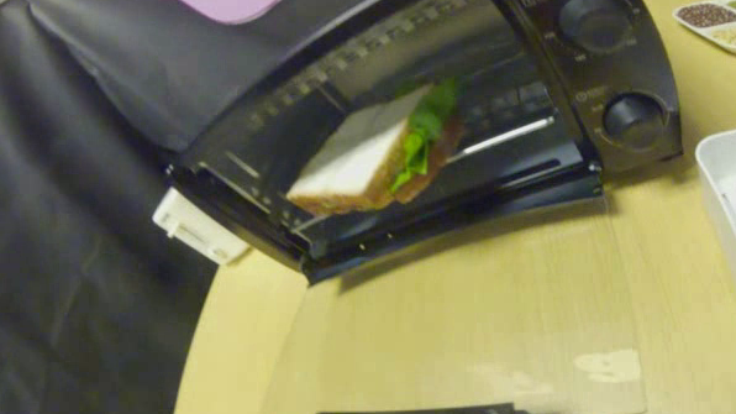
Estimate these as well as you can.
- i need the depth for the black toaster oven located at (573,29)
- 15.2 centimetres
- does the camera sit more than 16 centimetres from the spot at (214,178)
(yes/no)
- yes
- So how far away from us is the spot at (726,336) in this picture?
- 13.5 centimetres
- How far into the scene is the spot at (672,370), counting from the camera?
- 14.7 centimetres
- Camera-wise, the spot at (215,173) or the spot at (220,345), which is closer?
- the spot at (215,173)
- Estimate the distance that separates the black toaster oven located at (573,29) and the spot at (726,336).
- 19.4 centimetres
